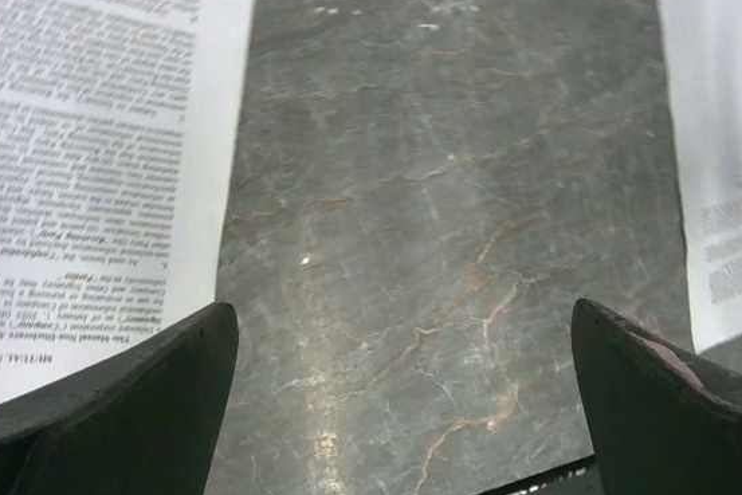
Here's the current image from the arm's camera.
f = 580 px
the sheet @ column 42, row 36 lateral offset: Left 15.3 centimetres.
axial distance tip to the sheet @ column 42, row 36: 14.4 centimetres.
